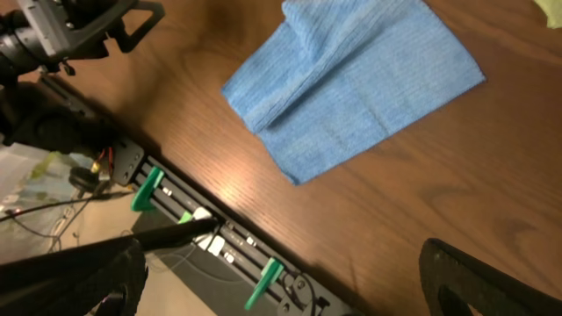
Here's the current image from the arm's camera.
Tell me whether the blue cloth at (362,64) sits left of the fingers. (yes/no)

No.

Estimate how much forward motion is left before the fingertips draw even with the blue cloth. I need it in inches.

14.0 in.

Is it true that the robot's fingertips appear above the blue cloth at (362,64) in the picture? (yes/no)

No.

